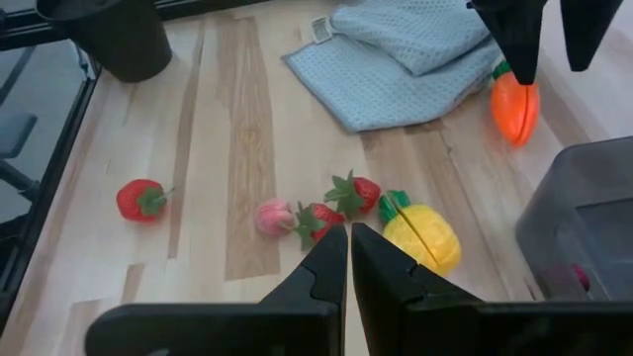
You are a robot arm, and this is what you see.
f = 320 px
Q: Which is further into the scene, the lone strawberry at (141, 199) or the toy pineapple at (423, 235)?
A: lone strawberry
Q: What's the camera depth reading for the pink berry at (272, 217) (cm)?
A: 25.9
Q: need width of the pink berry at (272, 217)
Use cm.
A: 3.1
